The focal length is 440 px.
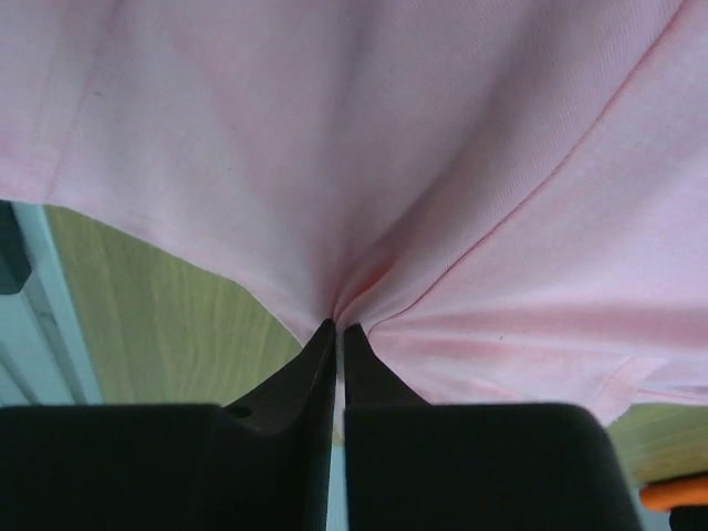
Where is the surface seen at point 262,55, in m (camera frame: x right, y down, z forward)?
(-0.019, -0.044, 0.090)

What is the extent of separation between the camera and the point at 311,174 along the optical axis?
0.12 metres

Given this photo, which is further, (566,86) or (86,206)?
(86,206)

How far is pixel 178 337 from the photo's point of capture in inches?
7.53

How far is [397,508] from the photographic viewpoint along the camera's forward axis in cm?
2.9

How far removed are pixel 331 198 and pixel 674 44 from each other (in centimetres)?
8.2

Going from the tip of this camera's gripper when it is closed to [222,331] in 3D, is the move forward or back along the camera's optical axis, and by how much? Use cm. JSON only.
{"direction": "forward", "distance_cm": 3.5}

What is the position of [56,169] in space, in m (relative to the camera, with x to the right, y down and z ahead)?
(-0.077, -0.025, 0.111)

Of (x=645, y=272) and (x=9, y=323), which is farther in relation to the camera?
(x=9, y=323)

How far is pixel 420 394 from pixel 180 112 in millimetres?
163

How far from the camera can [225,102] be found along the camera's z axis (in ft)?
0.32

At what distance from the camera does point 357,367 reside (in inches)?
3.85

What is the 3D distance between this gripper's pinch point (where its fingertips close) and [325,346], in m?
0.04

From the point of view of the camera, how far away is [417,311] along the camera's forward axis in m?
0.15

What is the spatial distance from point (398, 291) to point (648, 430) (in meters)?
0.24

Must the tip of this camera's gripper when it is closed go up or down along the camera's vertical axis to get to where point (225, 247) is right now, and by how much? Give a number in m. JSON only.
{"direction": "up", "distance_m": 0.026}

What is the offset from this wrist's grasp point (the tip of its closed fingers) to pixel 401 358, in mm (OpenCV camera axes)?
(24, 18, 32)

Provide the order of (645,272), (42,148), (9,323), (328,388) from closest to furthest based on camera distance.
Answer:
(328,388), (42,148), (645,272), (9,323)

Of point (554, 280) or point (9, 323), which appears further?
point (9, 323)

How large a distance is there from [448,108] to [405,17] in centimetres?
2.3

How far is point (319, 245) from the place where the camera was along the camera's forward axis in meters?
0.13

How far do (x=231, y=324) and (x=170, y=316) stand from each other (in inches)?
0.96

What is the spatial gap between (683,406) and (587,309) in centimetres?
13.8

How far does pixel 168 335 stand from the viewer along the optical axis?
191mm

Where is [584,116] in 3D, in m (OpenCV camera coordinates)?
(0.052, -0.035, 0.098)

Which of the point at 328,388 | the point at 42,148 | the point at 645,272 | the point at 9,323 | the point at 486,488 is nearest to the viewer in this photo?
the point at 486,488

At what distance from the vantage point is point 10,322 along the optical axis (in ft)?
0.61
